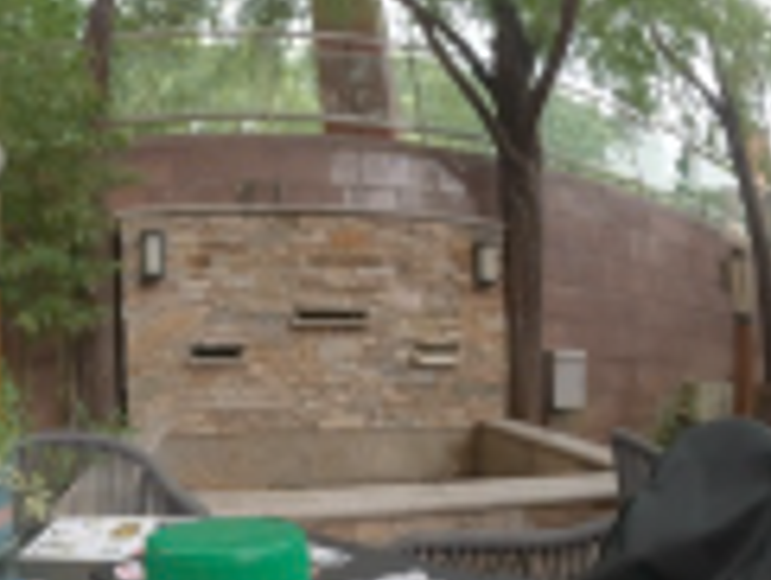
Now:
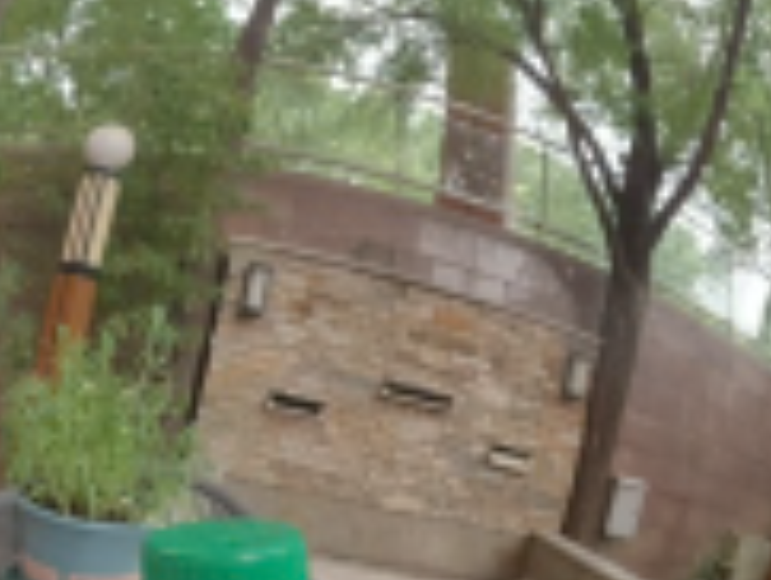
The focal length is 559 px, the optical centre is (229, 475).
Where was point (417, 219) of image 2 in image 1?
[297, 151]
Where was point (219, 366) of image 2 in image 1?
[135, 335]
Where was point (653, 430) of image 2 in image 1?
[580, 299]
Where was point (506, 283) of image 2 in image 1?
[397, 191]
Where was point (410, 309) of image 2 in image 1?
[305, 237]
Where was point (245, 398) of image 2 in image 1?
[167, 359]
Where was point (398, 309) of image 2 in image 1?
[292, 240]
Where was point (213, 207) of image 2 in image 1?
[89, 190]
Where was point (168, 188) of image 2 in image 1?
[46, 182]
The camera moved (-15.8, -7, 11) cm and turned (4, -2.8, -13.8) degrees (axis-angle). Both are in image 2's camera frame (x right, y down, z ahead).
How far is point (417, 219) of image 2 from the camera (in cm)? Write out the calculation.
Same point in image 1: (297, 151)
Lens distortion: too large to triangulate
Depth by eye: about 325.7 cm
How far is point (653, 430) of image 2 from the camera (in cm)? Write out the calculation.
Same point in image 1: (580, 299)
Lens distortion: too large to triangulate
Depth by eye: about 342.0 cm
